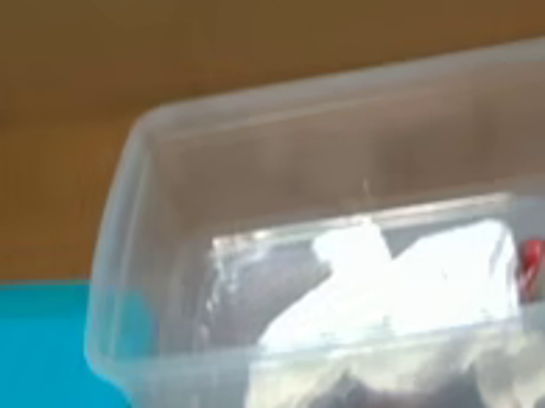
Q1. Work out how far pixel 115,373 is from pixel 79,157. (in metres) Digits only.
A1. 0.346

Q2. Work out how far pixel 188,135 is from pixel 317,96. (in metres) Digits only.
A2. 0.073

Q3. Work out how far pixel 205,306 is from pixel 423,378. (in metres) Digits only.
A3. 0.182

Q4. Order pixel 317,96 and pixel 423,378 by distance to the camera: which is closest?
A4. pixel 423,378

Q5. From the camera's point of view, how much farther is pixel 451,261 than pixel 115,373? (in metres) Digits only.
A5. 0.081

Q6. Please tell me the depth of pixel 188,135 as seen from the camera. (in metres) Digits only.
A6. 0.496

Q7. How much distance separates the camera from pixel 79,157? (in metres) Digits only.
A7. 0.680

